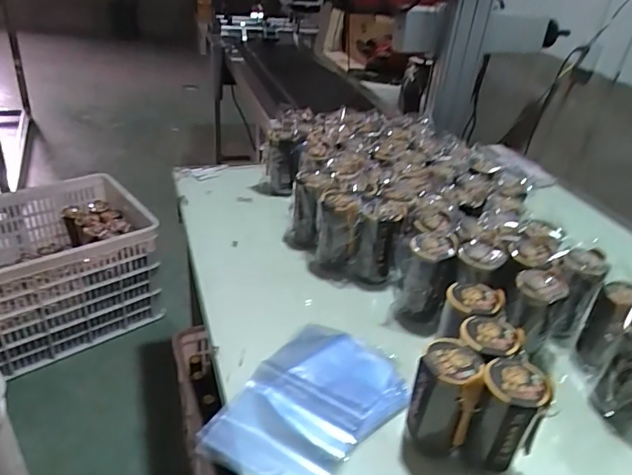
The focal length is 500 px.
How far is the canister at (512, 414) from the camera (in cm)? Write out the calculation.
Edge pixels: (524, 360), (492, 471)
True size ≈ 13.2 cm
Size in pixels = √((524 - 492)² + (471 - 360)²) = 116 px
Distance from the camera = focal length · true size / size in pixels = 500 · 13.2 / 116 = 56.9 cm
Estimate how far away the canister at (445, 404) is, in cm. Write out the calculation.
Edge pixels: (459, 339), (432, 456)
True size ≈ 14.1 cm
Size in pixels = √((459 - 432)² + (456 - 339)²) = 120 px
Distance from the camera = focal length · true size / size in pixels = 500 · 14.1 / 120 = 58.8 cm
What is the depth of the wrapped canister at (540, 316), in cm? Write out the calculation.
Edge pixels: (561, 278), (529, 355)
True size ≈ 12.1 cm
Size in pixels = √((561 - 529)² + (355 - 278)²) = 83 px
Distance from the camera = focal length · true size / size in pixels = 500 · 12.1 / 83 = 72.9 cm
